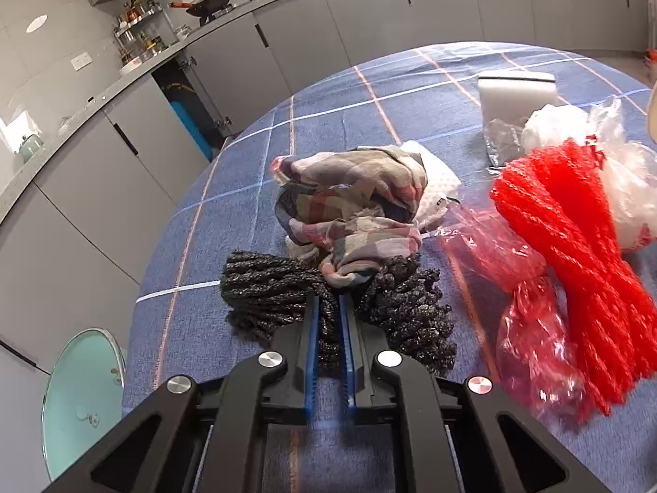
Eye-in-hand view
To get to the plaid cloth at (x=348, y=206), does the red plastic bag at (x=534, y=353) need to travel up or down in the frame?
=> up
To place the red plastic bag at (x=534, y=353) at the plaid cloth at (x=348, y=206), which direction across the image would it travel, left or right?
=> left
When the plaid cloth at (x=348, y=206) is the comparison point, does the red plastic bag at (x=534, y=353) sit closer to the camera or farther from it?
=> closer
Is the plaid cloth at (x=348, y=206) narrow enough for the jaws at an opening of 200 millimetres? (yes/no)
=> yes
